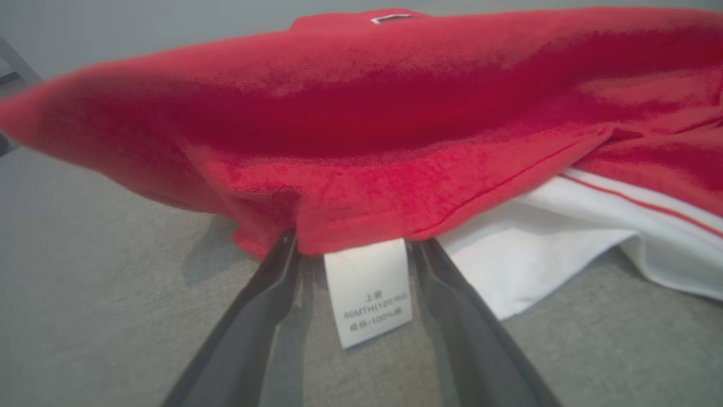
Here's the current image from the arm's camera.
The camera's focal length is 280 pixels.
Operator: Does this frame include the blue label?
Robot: no
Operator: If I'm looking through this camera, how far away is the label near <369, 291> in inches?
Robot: roughly 3 inches
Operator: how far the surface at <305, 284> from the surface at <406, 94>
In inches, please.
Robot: roughly 3 inches
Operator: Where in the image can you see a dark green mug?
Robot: not in this picture
